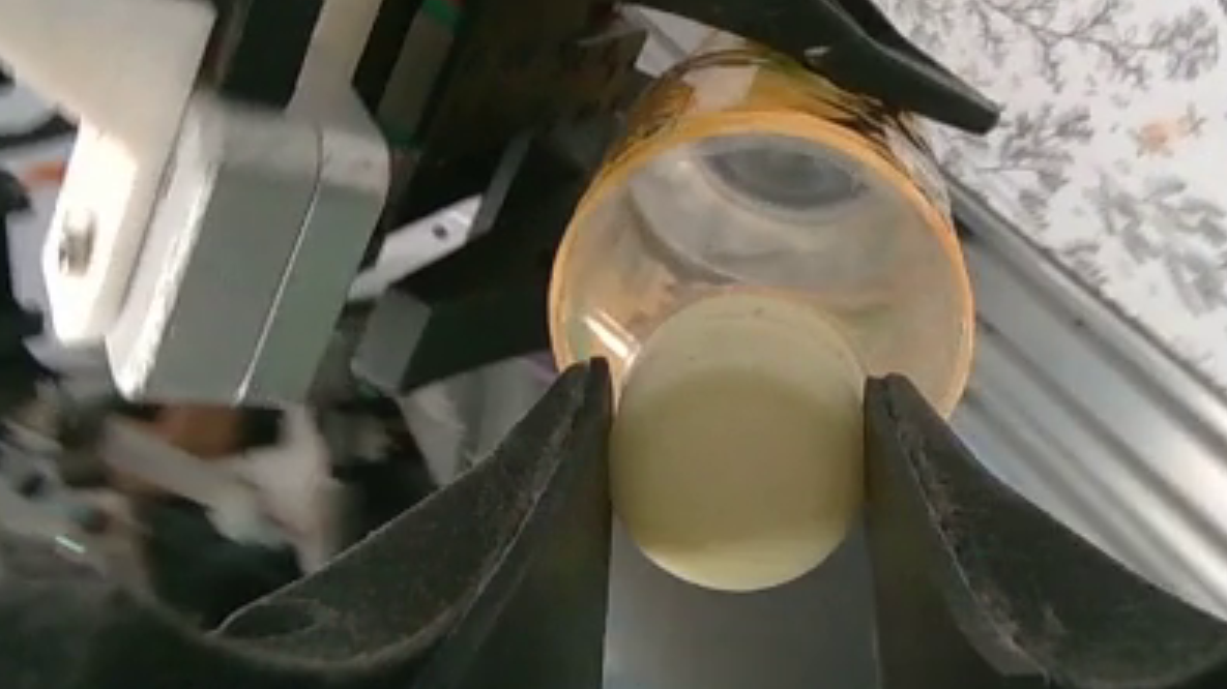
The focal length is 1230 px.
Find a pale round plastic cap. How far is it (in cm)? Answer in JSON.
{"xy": [734, 454], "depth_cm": 13.4}
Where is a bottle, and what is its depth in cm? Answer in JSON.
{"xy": [762, 259], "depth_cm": 18.5}
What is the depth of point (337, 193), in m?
0.15
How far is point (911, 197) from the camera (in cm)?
17.9
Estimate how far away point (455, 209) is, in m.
0.26
